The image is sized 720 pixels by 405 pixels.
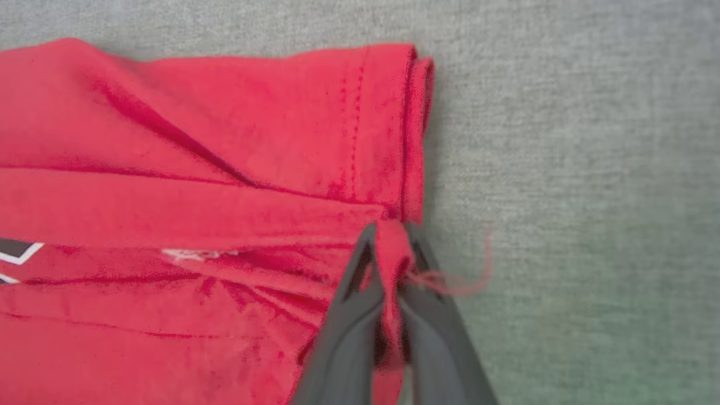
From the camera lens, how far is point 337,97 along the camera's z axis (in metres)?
0.121

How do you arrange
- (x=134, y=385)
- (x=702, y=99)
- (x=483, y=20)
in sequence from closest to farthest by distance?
1. (x=702, y=99)
2. (x=483, y=20)
3. (x=134, y=385)

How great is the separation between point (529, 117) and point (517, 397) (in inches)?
2.77

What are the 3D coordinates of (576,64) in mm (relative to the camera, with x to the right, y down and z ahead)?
(54, -35, 105)

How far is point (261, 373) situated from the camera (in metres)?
0.128

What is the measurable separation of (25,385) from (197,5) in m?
0.155

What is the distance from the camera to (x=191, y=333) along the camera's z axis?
13.8cm

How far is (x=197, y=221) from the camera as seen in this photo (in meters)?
0.132

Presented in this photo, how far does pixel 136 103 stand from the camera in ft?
0.491

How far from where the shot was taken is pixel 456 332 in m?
0.072

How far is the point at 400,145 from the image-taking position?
113 mm

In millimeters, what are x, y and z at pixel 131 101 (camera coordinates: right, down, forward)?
(-77, -34, 150)

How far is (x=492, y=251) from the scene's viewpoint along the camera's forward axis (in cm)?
10.8

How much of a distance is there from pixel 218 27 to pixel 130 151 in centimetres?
5.1

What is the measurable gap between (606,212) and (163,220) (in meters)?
0.124

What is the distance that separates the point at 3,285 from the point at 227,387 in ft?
0.358

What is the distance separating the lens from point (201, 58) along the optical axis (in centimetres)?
14.5

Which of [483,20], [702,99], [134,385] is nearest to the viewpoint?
[702,99]

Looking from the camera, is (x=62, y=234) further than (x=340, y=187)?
Yes

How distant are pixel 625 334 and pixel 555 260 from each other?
2.3 cm

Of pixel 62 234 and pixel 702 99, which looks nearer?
pixel 702 99

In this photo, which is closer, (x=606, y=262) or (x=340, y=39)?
(x=606, y=262)

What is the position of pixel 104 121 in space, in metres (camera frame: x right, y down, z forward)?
(-0.086, -0.027, 0.150)
